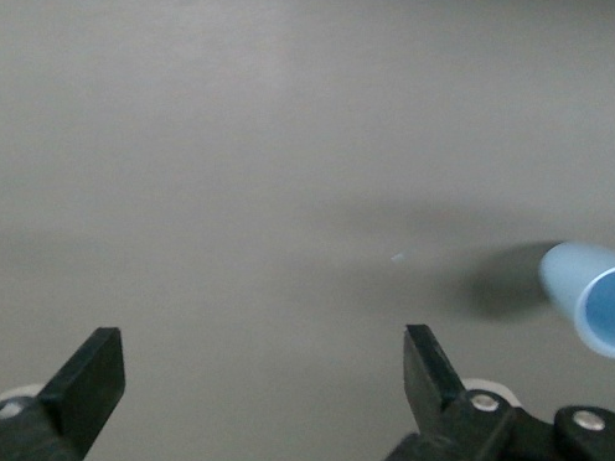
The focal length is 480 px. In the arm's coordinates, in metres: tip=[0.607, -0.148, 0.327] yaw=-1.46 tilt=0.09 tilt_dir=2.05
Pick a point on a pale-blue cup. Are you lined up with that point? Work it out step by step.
Pale-blue cup: pixel (579, 281)
Spot straight below the gripper: (311, 196)
Error right in the picture ≈ 0.237 m
Error up in the picture ≈ -0.067 m
Picture right, in the arm's axes = (cos(yaw), sin(yaw)) = (cos(-1.46), sin(-1.46)) = (0.111, -0.994)
Picture up, in the arm's axes = (-sin(yaw), cos(yaw)) = (0.994, 0.111)
Move = error right × picture right + error up × picture up = 0.237 × (0.111, -0.994) + (-0.067) × (0.994, 0.111) = (-0.040, -0.243) m
Target = tip + move = (0.607, -0.148) + (-0.040, -0.243) = (0.567, -0.391) m
Length of the move = √((-0.040)² + (-0.243)²) = 0.246 m
Lined up (within 0.02 m)? 0.246 ≥ 0.02, so no
